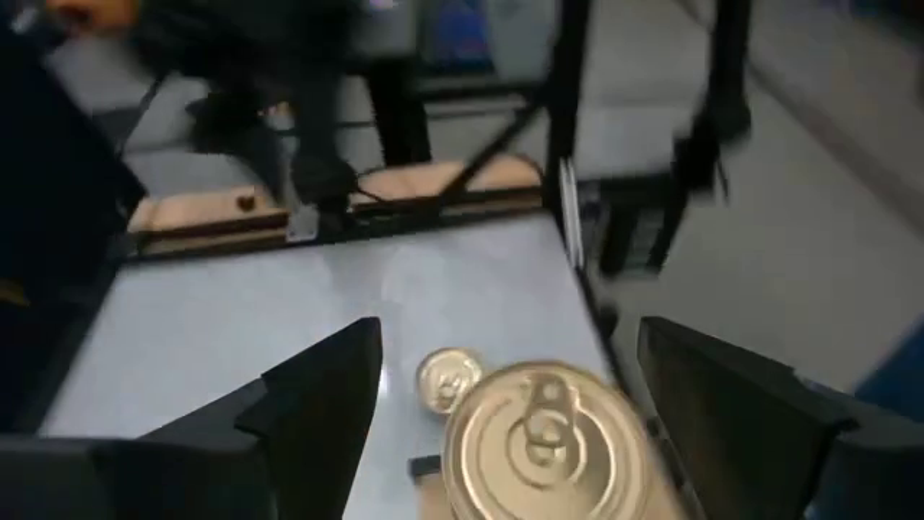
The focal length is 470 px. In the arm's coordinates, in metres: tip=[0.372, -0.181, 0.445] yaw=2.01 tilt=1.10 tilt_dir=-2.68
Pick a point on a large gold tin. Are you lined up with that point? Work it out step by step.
Large gold tin: at (549, 439)
Going straight down, the gripper lands at: (506, 488)
Error right in the picture ≈ 0.018 m
Error up in the picture ≈ 0.018 m
Picture right, in the arm's axes = (cos(yaw), sin(yaw)) = (cos(2.01), sin(2.01)) = (-0.425, 0.905)
Picture up, in the arm's axes = (-sin(yaw), cos(yaw)) = (-0.905, -0.425)
Move = error right * picture right + error up * picture up = 0.018 * (-0.425, 0.905) + 0.018 * (-0.905, -0.425) = (-0.024, 0.009) m
Goal = tip + move = (0.372, -0.181) + (-0.024, 0.009) = (0.348, -0.172) m
Length of the move = sqrt((-0.024)^2 + 0.009^2) = 0.026 m
Lined up (within 0.02 m)? 0.026 >= 0.02, so no
